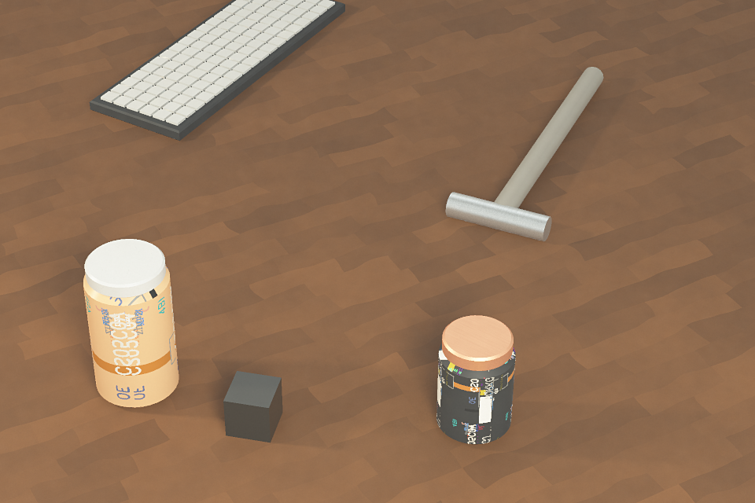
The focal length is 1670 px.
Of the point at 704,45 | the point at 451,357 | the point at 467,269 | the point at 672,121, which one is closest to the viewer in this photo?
the point at 451,357

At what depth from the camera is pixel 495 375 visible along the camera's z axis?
146.2 centimetres

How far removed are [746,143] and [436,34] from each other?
1.405ft

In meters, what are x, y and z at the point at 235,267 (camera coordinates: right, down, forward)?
(-0.146, 0.017, 1.724)

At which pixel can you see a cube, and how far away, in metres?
[253, 406], 1.493 metres

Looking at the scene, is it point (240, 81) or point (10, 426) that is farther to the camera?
point (240, 81)

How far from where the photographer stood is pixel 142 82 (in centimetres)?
198.6

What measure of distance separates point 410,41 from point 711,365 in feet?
2.236

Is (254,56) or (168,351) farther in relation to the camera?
(254,56)

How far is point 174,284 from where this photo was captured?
170.1 centimetres

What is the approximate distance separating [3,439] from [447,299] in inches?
18.04

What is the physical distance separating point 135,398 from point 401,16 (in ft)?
2.606

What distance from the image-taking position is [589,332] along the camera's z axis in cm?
164.1

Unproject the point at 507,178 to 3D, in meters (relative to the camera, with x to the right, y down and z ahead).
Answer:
(0.144, -0.082, 1.857)

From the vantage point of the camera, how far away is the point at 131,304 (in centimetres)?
147.3

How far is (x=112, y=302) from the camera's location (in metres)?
1.473

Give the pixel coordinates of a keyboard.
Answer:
(213,64)

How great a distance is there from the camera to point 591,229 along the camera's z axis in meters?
1.780

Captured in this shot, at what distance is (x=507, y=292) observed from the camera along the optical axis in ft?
5.551
